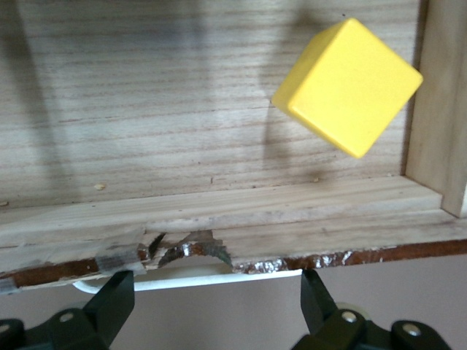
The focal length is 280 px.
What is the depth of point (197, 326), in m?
0.362
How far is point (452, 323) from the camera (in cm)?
38.5
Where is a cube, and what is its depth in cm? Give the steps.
Pixel: (349, 86)
Endpoints: (311, 130), (382, 42)
Apparent size = √((382 - 311)² + (130 - 42)²) = 113 px
Physical size ≈ 5.1 cm
Distance = focal length · physical size / apparent size = 280 · 5.1 / 113 = 12.6 cm
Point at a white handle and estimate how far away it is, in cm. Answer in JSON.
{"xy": [204, 278], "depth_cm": 18.3}
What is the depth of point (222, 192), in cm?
19.5
